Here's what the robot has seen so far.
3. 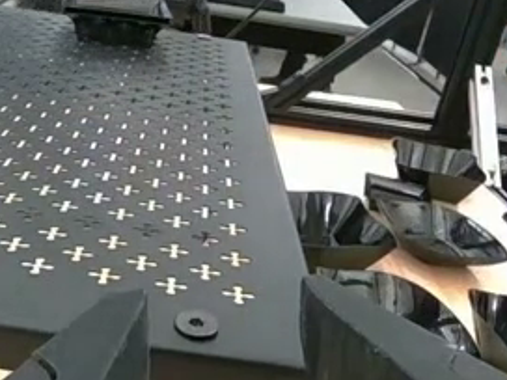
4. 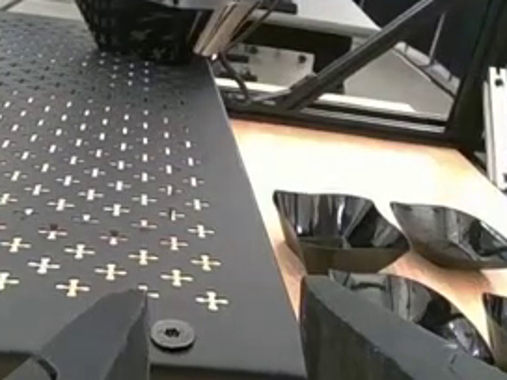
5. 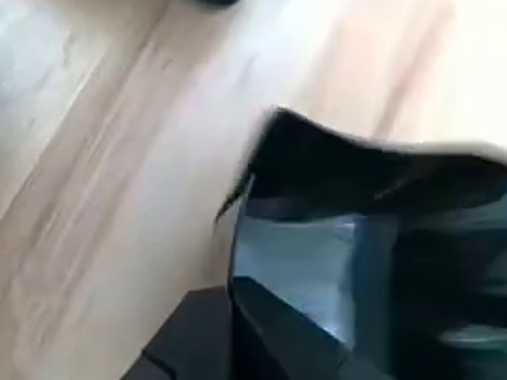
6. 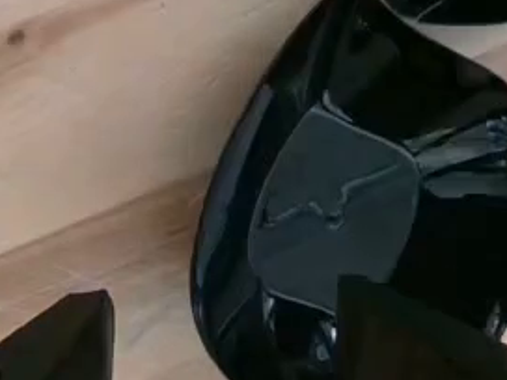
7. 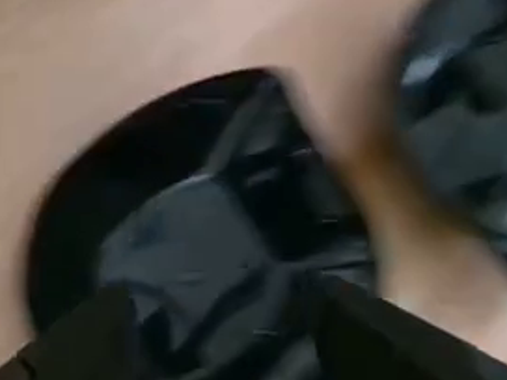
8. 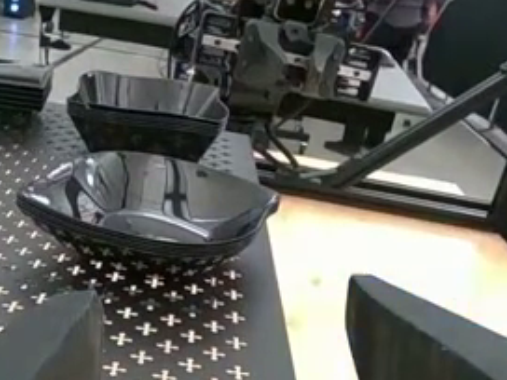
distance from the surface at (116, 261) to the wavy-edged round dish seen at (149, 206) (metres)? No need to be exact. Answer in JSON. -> {"answer_m": 0.03}
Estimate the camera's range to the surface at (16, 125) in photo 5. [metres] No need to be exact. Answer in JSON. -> {"answer_m": 0.14}
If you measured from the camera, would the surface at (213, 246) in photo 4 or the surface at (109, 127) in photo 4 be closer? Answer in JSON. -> {"answer": "surface at (213, 246) in photo 4"}
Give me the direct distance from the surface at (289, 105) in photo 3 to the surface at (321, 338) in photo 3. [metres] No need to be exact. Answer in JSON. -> {"answer_m": 0.77}
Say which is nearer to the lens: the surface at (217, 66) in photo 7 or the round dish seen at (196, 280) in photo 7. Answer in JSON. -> {"answer": "round dish seen at (196, 280) in photo 7"}
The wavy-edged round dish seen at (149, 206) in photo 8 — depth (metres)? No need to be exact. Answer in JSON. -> {"answer_m": 0.26}
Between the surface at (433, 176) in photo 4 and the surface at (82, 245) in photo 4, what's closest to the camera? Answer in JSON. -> {"answer": "surface at (82, 245) in photo 4"}
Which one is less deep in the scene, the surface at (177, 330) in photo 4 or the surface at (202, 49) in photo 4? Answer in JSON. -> {"answer": "surface at (177, 330) in photo 4"}
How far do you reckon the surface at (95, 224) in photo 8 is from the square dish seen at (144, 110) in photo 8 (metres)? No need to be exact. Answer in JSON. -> {"answer_m": 0.11}
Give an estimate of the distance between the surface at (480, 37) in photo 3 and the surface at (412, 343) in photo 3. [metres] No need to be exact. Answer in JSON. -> {"answer_m": 0.75}
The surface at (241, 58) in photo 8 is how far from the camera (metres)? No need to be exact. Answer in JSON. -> {"answer_m": 0.59}
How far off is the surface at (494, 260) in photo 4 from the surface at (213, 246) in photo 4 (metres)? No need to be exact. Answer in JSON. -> {"answer_m": 0.41}
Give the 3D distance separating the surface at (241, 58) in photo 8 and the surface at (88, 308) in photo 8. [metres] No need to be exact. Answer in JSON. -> {"answer_m": 0.52}
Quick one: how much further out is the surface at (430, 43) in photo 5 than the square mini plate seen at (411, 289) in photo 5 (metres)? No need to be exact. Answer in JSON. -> {"answer_m": 0.05}
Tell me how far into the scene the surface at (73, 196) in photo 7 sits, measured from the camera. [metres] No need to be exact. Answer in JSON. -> {"answer_m": 0.15}
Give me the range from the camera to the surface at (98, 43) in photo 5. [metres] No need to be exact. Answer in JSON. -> {"answer_m": 0.14}
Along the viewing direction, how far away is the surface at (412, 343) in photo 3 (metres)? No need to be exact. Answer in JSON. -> {"answer_m": 0.08}
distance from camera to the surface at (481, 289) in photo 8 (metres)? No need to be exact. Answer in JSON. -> {"answer_m": 0.68}
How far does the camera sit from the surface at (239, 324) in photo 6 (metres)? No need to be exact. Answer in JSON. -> {"answer_m": 0.15}
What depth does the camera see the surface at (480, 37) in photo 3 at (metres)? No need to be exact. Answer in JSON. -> {"answer_m": 0.76}
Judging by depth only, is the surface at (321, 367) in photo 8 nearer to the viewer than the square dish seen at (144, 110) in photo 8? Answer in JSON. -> {"answer": false}
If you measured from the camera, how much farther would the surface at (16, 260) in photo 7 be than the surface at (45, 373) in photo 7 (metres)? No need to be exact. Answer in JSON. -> {"answer_m": 0.09}
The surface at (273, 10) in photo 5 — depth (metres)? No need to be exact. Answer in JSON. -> {"answer_m": 0.17}
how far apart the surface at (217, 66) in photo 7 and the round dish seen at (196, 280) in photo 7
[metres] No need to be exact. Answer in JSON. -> {"answer_m": 0.08}
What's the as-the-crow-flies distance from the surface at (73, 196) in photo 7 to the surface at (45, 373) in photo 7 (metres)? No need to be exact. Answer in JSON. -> {"answer_m": 0.09}
